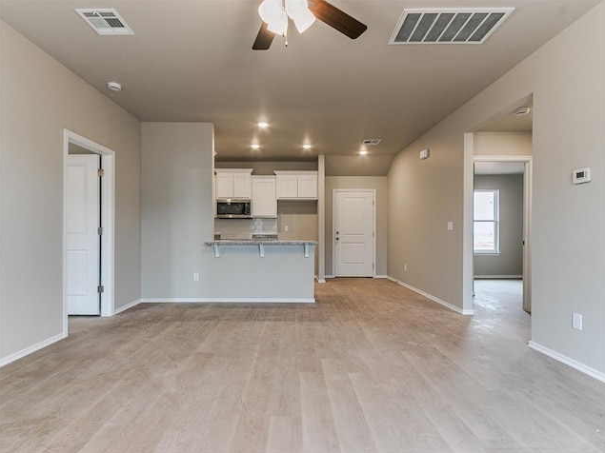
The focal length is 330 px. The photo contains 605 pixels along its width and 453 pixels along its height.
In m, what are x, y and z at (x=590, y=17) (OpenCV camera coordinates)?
(2.13, -1.55, 2.42)

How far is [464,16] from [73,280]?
496cm

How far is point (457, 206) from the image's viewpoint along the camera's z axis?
4.39 m

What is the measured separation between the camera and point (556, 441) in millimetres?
1670

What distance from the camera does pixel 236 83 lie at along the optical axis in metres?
3.58

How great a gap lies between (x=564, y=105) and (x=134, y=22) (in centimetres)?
351

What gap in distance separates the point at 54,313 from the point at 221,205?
418 centimetres

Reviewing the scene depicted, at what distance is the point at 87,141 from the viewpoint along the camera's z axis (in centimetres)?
365

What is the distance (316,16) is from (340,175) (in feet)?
18.8

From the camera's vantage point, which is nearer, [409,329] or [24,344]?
[24,344]

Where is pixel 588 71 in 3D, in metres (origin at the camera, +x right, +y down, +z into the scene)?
(2.16, -1.17, 2.47)

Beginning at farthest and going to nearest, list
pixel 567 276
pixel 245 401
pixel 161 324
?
1. pixel 161 324
2. pixel 567 276
3. pixel 245 401

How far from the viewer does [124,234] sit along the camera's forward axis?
4.44 meters

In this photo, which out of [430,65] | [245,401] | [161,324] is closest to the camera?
[245,401]

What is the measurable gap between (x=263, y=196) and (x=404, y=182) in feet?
9.67

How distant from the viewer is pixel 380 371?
98.3 inches

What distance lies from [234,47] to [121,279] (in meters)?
3.30

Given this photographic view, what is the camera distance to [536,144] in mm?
2996

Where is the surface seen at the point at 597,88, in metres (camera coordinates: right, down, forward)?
(2.17, -1.01, 2.40)

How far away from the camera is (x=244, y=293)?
16.4 feet

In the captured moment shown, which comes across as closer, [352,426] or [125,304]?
[352,426]

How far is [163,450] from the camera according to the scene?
158 cm

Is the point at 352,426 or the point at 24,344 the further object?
the point at 24,344
